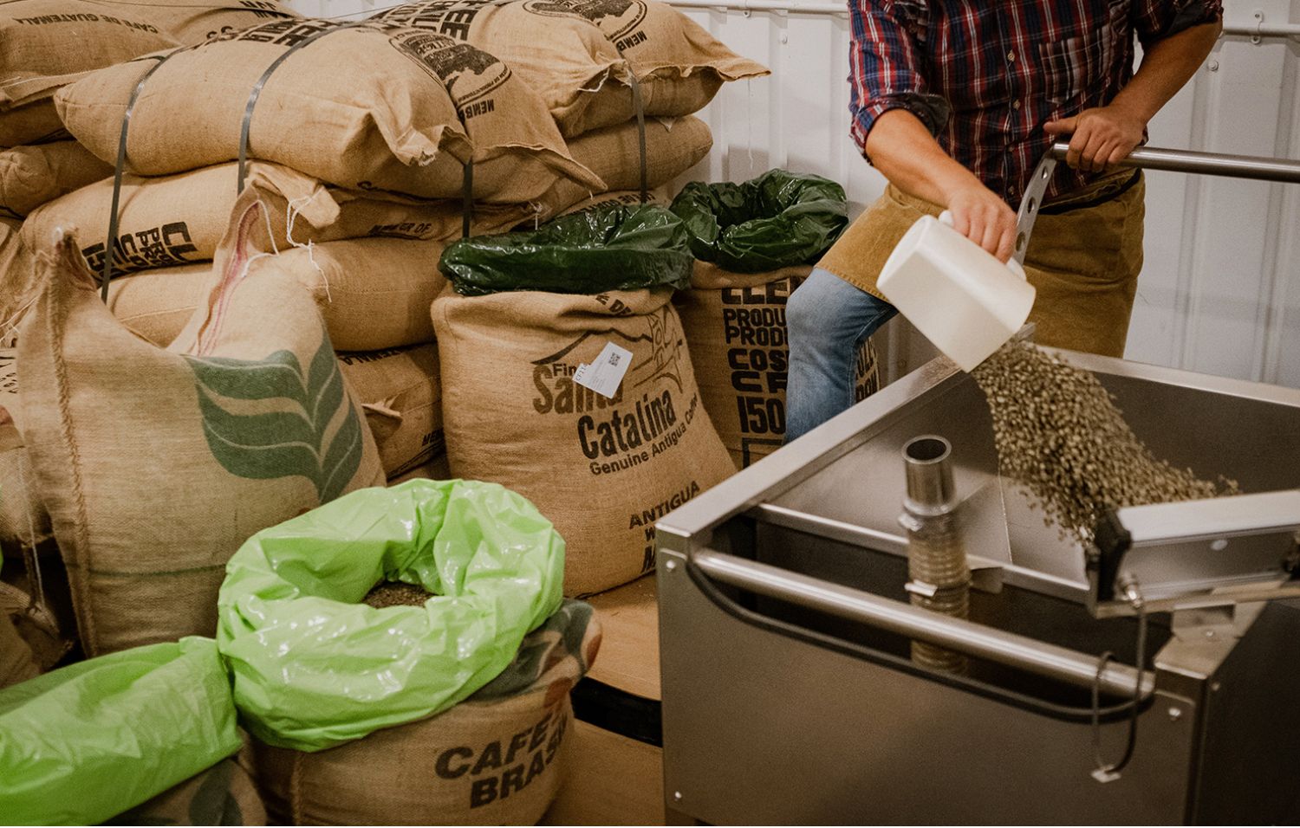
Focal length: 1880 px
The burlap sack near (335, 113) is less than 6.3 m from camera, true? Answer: Yes.
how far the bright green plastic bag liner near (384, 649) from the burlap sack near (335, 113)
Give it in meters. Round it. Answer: 1.2 m.
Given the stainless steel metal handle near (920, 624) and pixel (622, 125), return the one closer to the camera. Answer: The stainless steel metal handle near (920, 624).
